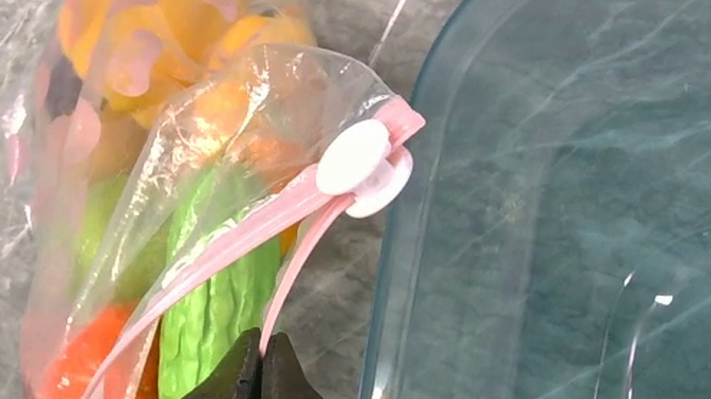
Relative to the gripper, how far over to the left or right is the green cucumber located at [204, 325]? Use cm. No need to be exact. 2 centimetres left
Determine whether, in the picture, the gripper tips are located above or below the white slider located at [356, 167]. below
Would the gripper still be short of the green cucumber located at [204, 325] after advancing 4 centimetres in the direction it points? no
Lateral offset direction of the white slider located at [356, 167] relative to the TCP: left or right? right
